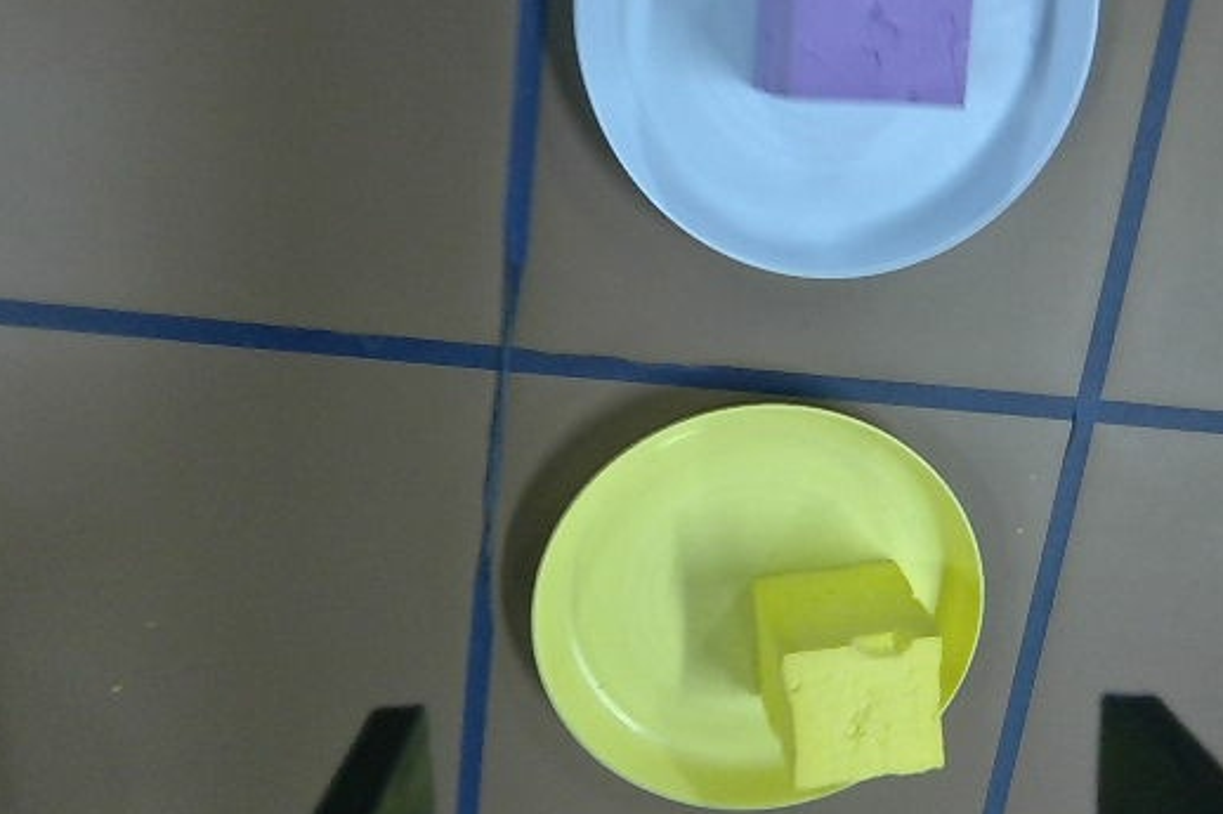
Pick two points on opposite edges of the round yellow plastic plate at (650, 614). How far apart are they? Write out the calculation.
Real size ≈ 18.6 cm
Opposite edges: (571, 730), (933, 472)
Size in pixels = √((933 - 571)² + (730 - 472)²) = 445 px
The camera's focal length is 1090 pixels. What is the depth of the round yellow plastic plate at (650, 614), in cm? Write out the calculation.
Distance from the camera = focal length · real size / size in pixels = 1090 · 18.6 / 445 = 45.6 cm
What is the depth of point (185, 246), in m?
0.41
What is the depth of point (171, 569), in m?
0.44
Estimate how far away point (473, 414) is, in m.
0.43
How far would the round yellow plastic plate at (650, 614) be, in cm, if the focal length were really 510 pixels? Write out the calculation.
Distance from the camera = focal length · real size / size in pixels = 510 · 18.6 / 445 = 21.3 cm
